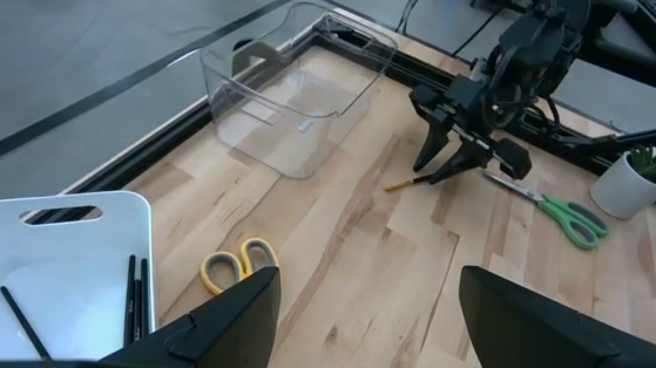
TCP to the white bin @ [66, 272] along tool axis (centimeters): 20.6
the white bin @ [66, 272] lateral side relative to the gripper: left
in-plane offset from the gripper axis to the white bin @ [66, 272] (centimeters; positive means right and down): (-25.8, 11.0)
